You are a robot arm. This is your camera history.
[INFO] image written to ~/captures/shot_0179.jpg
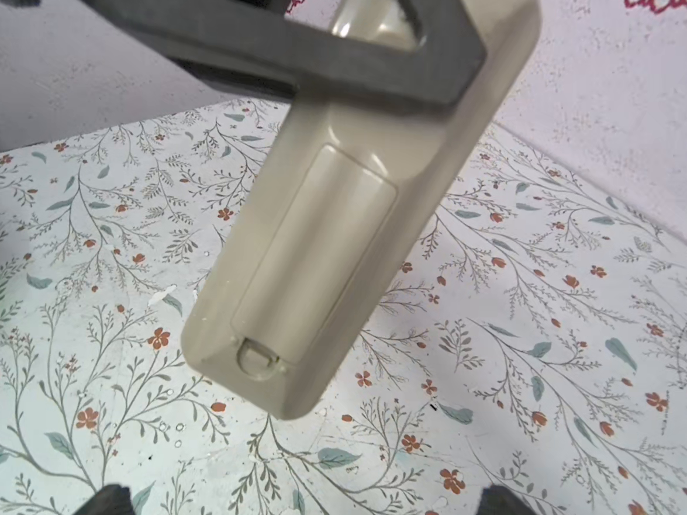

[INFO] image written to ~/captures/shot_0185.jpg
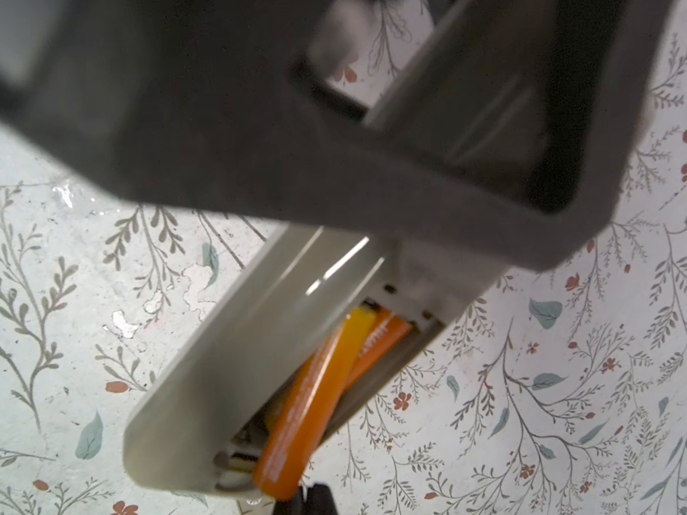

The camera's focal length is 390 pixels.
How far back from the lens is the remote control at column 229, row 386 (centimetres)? Estimated at 7.6 centimetres.
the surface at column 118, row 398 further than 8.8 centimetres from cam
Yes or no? Yes.
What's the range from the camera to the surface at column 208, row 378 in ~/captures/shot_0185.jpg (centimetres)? Close to 7.5 centimetres.
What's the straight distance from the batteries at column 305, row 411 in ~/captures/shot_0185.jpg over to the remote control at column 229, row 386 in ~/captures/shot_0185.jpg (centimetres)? Around 1.7 centimetres, point to point.
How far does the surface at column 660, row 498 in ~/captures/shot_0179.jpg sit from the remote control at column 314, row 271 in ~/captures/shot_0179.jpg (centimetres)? Approximately 34.1 centimetres.
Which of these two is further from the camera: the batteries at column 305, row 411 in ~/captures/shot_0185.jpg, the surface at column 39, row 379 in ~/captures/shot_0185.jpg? That would be the surface at column 39, row 379 in ~/captures/shot_0185.jpg.
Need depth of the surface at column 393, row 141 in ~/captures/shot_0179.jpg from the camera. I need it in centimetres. Approximately 10.4 centimetres.
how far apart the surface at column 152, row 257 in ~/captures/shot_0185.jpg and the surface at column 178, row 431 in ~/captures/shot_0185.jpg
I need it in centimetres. It's about 11.6 centimetres.
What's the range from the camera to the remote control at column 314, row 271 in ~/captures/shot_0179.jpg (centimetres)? Its depth is about 10.8 centimetres.
